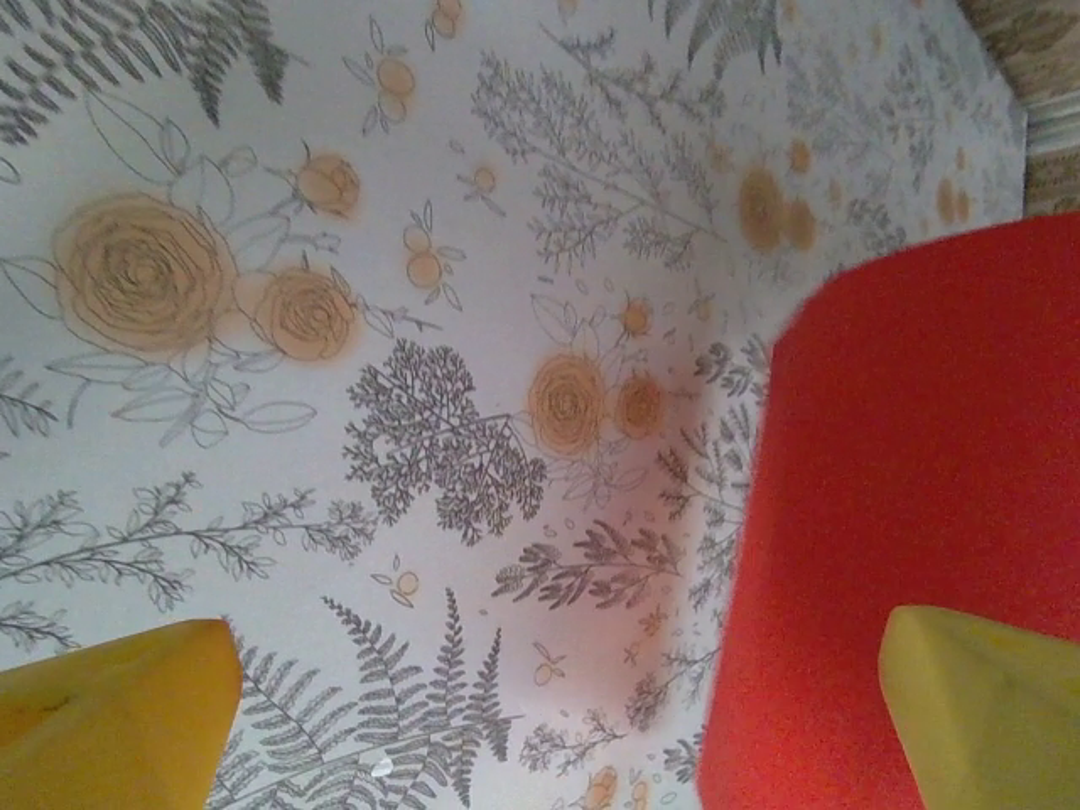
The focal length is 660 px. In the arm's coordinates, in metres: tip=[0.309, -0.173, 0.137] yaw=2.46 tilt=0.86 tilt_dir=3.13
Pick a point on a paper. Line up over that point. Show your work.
Paper: pixel (912, 507)
Where the gripper would land: (265, 544)
Error right in the picture ~ 0.120 m
Error up in the picture ~ 0.009 m
Picture right, in the arm's axes = (cos(yaw), sin(yaw)) = (cos(2.46), sin(2.46)) = (-0.777, 0.630)
Picture up, in the arm's axes = (-sin(yaw), cos(yaw)) = (-0.630, -0.777)
Move = error right * picture right + error up * picture up = 0.120 * (-0.777, 0.630) + 0.009 * (-0.630, -0.777) = (-0.099, 0.069) m
New position = tip + move = (0.309, -0.173) + (-0.099, 0.069) = (0.210, -0.104) m
Length of the move = sqrt((-0.099)**2 + 0.069**2) = 0.121 m
Lined up before the move (within 0.02 m)? 0.121 >= 0.02, so no
